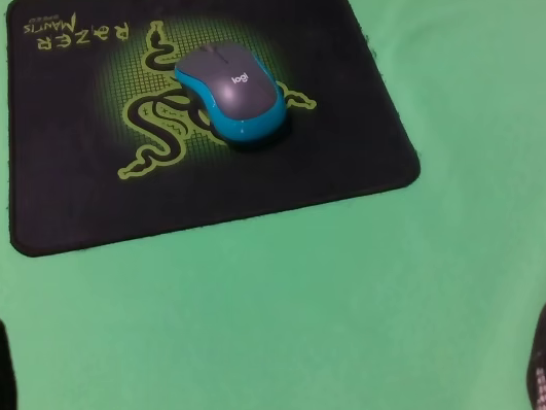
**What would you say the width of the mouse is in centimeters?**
5.2 cm

